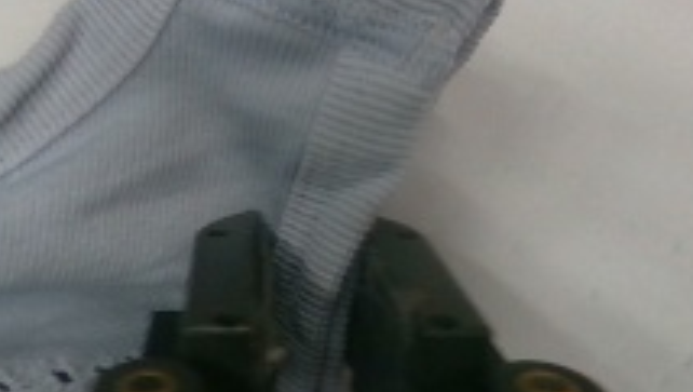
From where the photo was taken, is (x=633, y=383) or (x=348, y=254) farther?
(x=633, y=383)

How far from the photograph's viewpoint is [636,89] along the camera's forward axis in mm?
143

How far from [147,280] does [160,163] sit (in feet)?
0.055

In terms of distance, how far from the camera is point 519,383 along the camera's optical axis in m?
0.073

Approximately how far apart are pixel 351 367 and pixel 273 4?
0.049 meters

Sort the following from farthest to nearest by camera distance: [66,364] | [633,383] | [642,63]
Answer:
[642,63]
[633,383]
[66,364]

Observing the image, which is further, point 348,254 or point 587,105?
point 587,105

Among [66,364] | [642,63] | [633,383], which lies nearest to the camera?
[66,364]

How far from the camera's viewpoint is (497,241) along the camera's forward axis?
5.02 inches

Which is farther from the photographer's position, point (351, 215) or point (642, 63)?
point (642, 63)

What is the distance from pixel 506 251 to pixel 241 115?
0.181ft

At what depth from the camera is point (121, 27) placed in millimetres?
95

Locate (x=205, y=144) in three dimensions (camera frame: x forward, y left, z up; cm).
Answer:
(9.9, 2.0, 0.7)

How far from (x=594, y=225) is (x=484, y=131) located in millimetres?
25

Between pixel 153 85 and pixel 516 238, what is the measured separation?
0.068 metres

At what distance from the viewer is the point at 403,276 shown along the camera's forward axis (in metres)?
0.088

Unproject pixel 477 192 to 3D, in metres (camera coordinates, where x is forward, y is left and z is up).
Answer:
(0.130, -0.022, 0.000)

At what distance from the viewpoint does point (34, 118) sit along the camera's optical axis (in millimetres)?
98

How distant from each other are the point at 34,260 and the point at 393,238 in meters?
0.050

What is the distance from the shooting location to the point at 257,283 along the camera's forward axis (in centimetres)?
8.2

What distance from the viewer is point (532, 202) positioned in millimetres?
131

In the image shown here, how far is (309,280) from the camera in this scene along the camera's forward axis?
95 millimetres

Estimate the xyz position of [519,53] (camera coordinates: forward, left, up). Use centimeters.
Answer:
(14.2, -3.2, 2.7)
